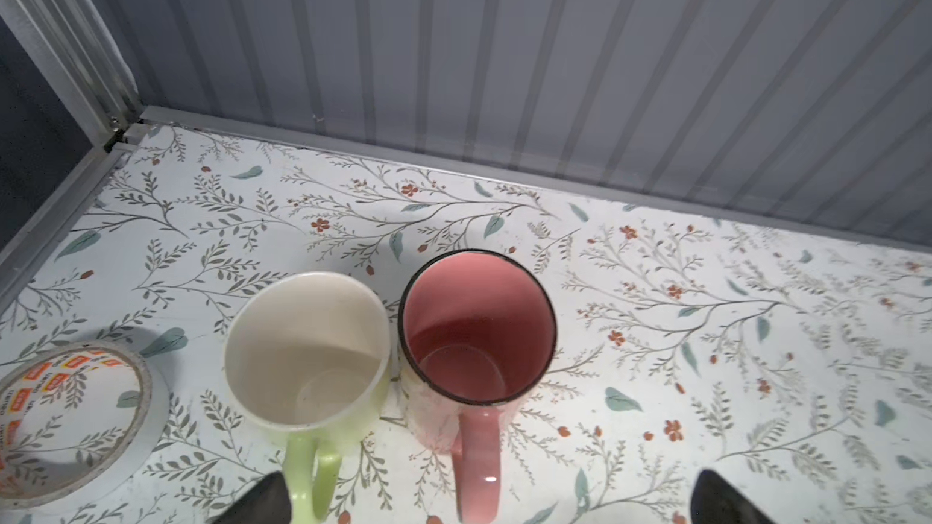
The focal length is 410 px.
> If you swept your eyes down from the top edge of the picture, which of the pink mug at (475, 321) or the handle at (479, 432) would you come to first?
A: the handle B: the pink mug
B: the pink mug
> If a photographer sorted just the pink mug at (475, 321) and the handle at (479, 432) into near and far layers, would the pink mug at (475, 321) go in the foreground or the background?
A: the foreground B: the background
B: the background
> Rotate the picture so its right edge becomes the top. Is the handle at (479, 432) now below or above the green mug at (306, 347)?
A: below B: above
B: above
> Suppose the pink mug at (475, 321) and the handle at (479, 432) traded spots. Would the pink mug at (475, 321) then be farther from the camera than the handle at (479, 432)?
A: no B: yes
A: no
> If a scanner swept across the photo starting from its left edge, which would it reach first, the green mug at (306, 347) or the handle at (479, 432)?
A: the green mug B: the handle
A: the green mug
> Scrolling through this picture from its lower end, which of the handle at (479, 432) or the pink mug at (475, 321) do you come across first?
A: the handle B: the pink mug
A: the handle
